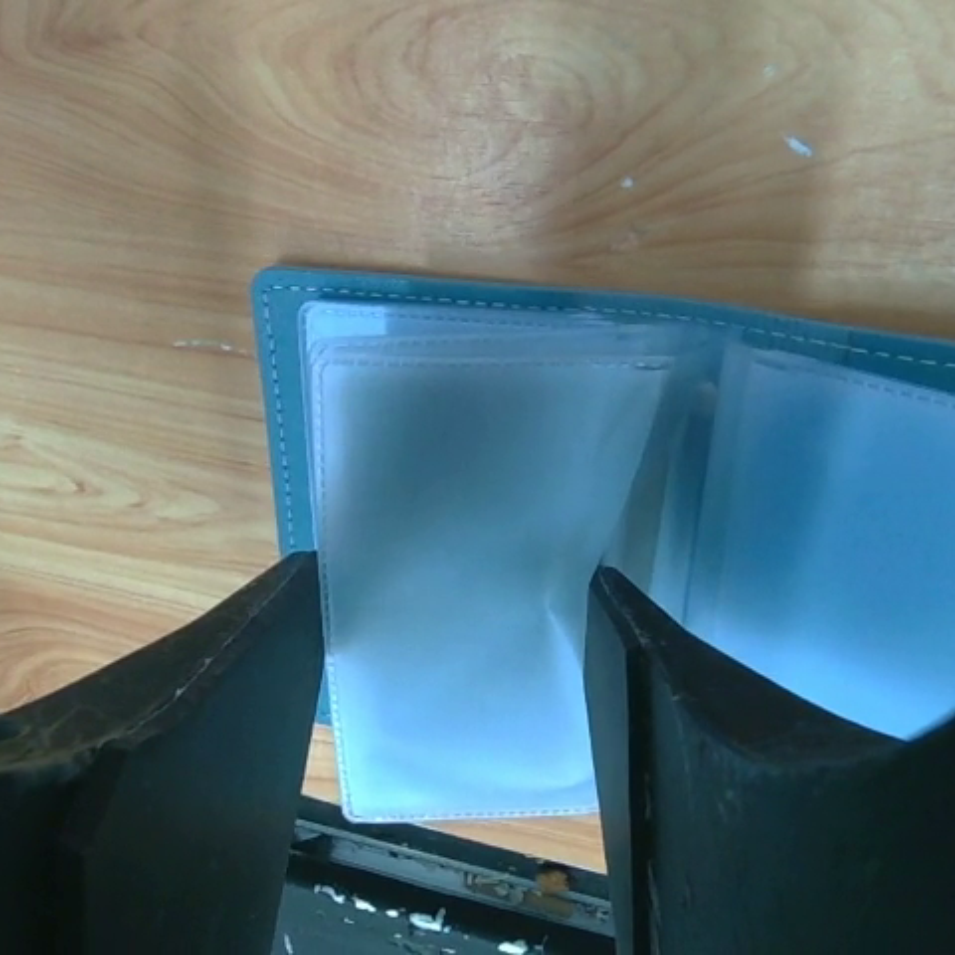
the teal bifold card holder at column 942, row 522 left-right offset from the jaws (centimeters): right by 6.5
